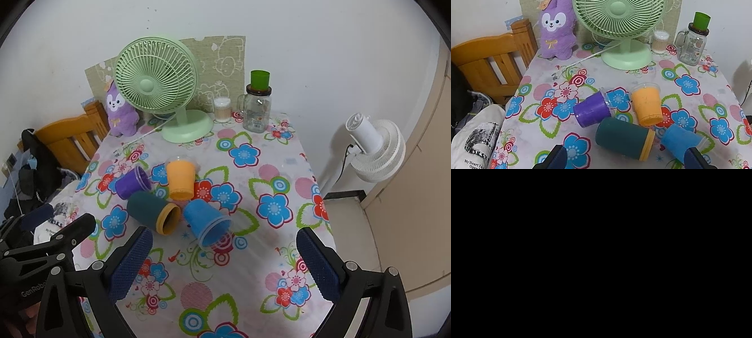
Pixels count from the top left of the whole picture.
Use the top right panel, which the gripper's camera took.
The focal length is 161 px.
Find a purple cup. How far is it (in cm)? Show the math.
Location: (593, 109)
Endpoints: (576, 119), (606, 103)
Apparent span = sqrt((606 - 576)^2 + (119 - 103)^2) = 34 px
True span: about 7.2 cm
Depth = focal length * true span / apparent span = 161 * 7.2 / 34 = 34.1 cm
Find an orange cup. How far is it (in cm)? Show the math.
Location: (647, 105)
Endpoints: (633, 107), (661, 102)
Apparent span = sqrt((661 - 633)^2 + (107 - 102)^2) = 28 px
True span: about 6.4 cm
Depth = focal length * true span / apparent span = 161 * 6.4 / 28 = 36.8 cm
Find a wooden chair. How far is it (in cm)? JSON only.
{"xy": [490, 64], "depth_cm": 57.8}
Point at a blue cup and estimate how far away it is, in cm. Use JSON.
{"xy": [681, 140], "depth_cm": 28.9}
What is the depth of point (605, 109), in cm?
32.7
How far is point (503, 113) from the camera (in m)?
0.55
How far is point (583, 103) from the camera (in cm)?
33.6
